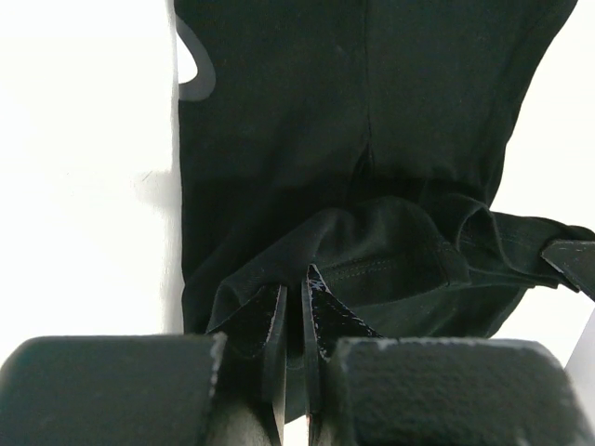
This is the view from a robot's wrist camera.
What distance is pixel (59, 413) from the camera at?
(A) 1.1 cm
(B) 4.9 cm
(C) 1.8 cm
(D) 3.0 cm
D

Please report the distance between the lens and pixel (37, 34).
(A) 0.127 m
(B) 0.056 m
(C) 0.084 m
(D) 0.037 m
A

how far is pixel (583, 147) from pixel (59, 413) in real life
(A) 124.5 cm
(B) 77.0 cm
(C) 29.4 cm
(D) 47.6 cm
D

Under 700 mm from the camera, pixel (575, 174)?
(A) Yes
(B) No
A

